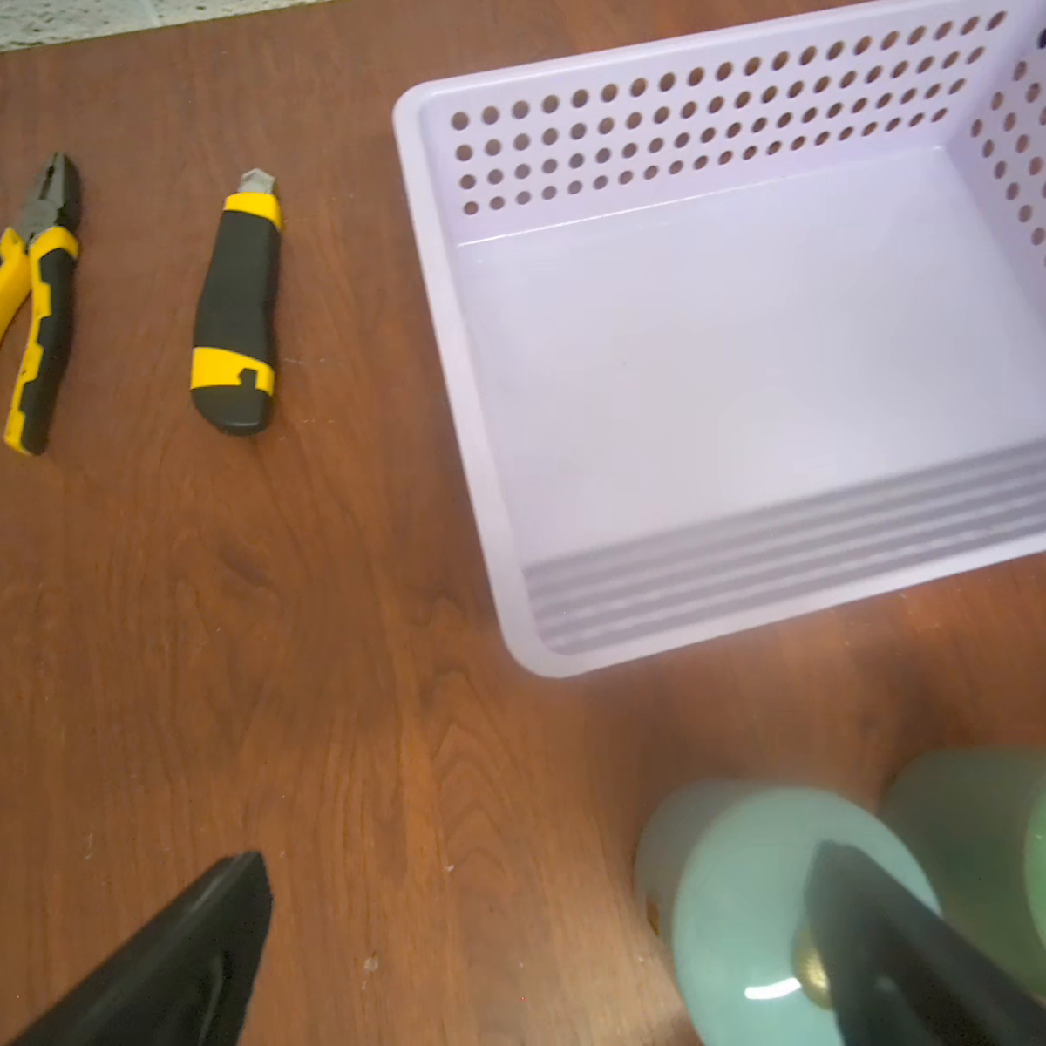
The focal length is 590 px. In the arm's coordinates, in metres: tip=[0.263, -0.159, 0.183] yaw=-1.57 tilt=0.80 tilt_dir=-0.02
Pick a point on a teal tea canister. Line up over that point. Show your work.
Teal tea canister: at (727, 847)
Going straight down, the gripper lands at: (537, 790)
Gap right in the image ≈ 0.055 m
Gap up in the image ≈ -0.010 m
Image right, in the arm's axes = (cos(yaw), sin(yaw)) = (cos(-1.57), sin(-1.57)) = (0.001, -1.000)
Image up, in the arm's axes = (-sin(yaw), cos(yaw)) = (1.000, 0.001)
Move = gap right × image right + gap up × image up = 0.055 × (0.001, -1.000) + (-0.010) × (1.000, 0.001) = (-0.010, -0.055) m
New position = tip + move = (0.263, -0.159) + (-0.010, -0.055) = (0.253, -0.214) m
Distance to move = √((-0.010)² + (-0.055)²) = 0.056 m
Lined up already (within 0.02 m)? 0.056 ≥ 0.02, so no
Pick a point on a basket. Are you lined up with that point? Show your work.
Basket: at (872, 317)
Going straight down, the gripper lands at: (537, 790)
Gap right in the image ≈ 0.184 m
Gap up in the image ≈ 0.227 m
Image right, in the arm's axes = (cos(yaw), sin(yaw)) = (cos(-1.57), sin(-1.57)) = (0.001, -1.000)
Image up, in the arm's axes = (-sin(yaw), cos(yaw)) = (1.000, 0.001)
Move = gap right × image right + gap up × image up = 0.184 × (0.001, -1.000) + 0.227 × (1.000, 0.001) = (0.227, -0.184) m
New position = tip + move = (0.263, -0.159) + (0.227, -0.184) = (0.490, -0.343) m
Distance to move = √(0.227² + (-0.184)²) = 0.292 m
Lined up (within 0.02 m)? 0.292 ≥ 0.02, so no
